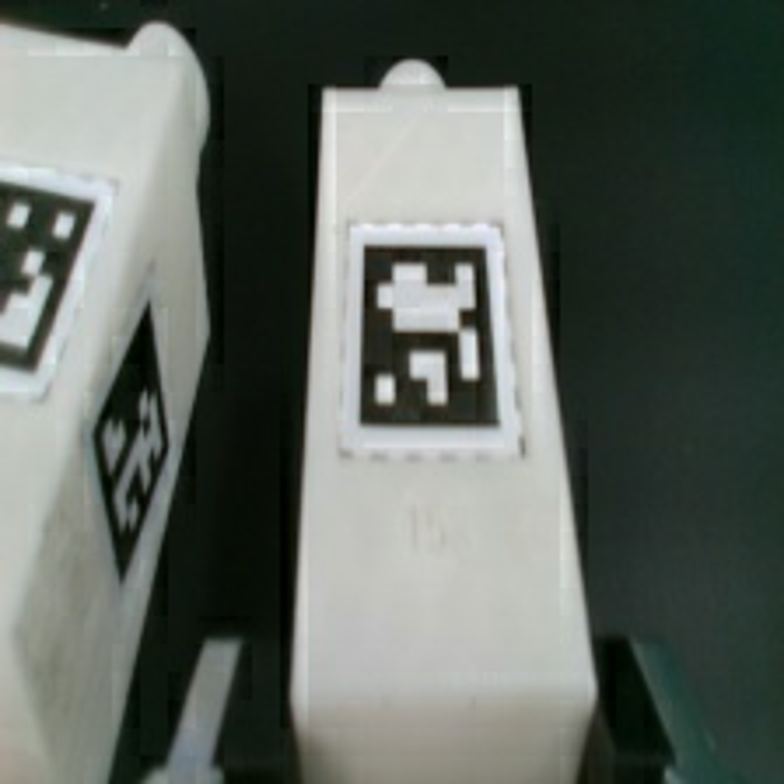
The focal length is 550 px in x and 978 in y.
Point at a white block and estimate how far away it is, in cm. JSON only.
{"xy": [442, 631], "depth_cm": 6.0}
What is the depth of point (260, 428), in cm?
11.8
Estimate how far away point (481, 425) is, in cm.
6.9
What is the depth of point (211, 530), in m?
0.110
